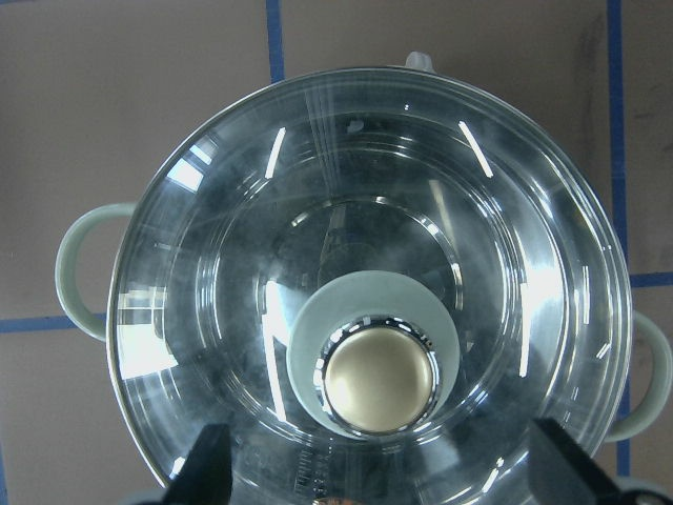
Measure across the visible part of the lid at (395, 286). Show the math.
True size ≈ 23.5 cm
Endpoints: (113, 286), (628, 286)
Size in pixels = 628 - 113 = 515 px
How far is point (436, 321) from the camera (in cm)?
18.6
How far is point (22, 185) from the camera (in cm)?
35.6
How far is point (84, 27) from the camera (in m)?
0.346
